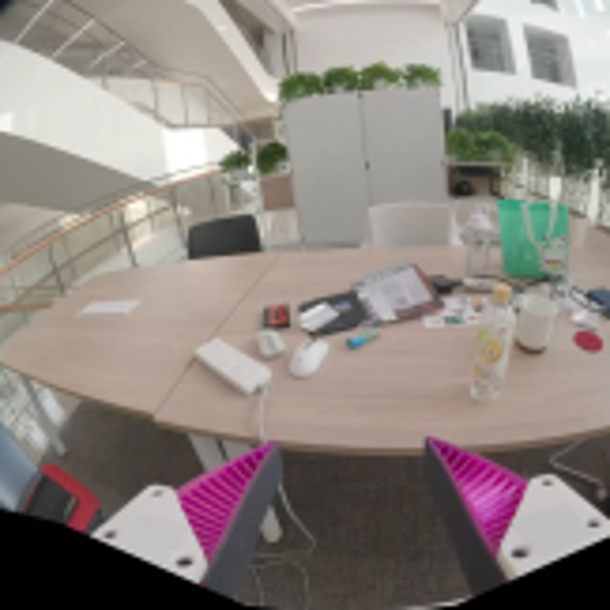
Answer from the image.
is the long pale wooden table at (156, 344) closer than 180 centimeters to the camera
Yes
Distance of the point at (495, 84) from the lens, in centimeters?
The z-distance from the camera to the point at (495, 84) is 619.8 centimeters.
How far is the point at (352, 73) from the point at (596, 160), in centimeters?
The distance of the point at (352, 73) from the point at (596, 160) is about 279.2 centimeters.
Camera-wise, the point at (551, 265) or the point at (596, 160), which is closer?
The nearer to the camera, of the point at (551, 265) and the point at (596, 160), is the point at (551, 265).
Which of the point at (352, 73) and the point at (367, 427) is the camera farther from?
In terms of distance to the camera, between the point at (352, 73) and the point at (367, 427) the larger belongs to the point at (352, 73).
